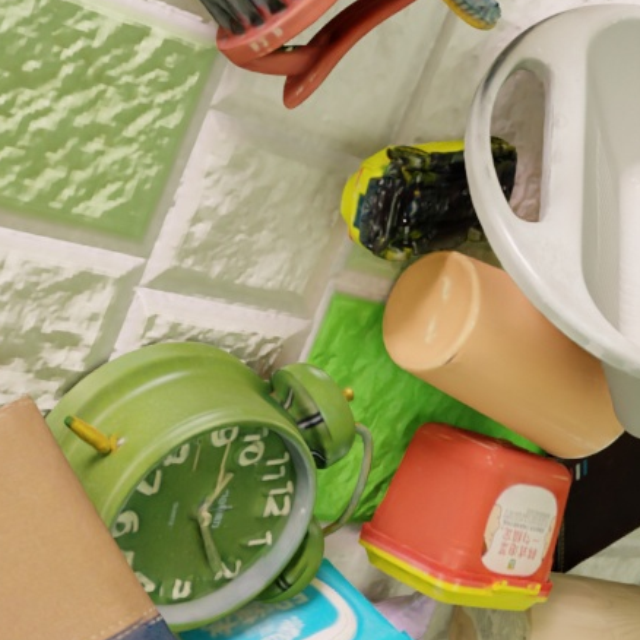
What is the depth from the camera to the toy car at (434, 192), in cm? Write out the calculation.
Edges: (340, 208), (512, 191)
Real span across the line of sight ≈ 7.7 cm
Apparent span = √((512 - 340)² + (208 - 191)²) = 173 px
Focal length ≈ 1340 px
Distance = focal length · real span / apparent span = 1340 · 7.7 / 173 = 59.6 cm
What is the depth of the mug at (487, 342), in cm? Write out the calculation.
Edges: (388, 293), (623, 431)
Real span across the line of sight ≈ 13.1 cm
Apparent span = √((623 - 388)² + (431 - 293)²) = 273 px
Distance = focal length · real span / apparent span = 1340 · 13.1 / 273 = 64.3 cm
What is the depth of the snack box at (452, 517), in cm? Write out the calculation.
Edges: (361, 529), (550, 586)
Real span across the line of sight ≈ 10.0 cm
Apparent span = √((550 - 361)² + (586 - 529)²) = 197 px
Distance = focal length · real span / apparent span = 1340 · 10.0 / 197 = 68.0 cm
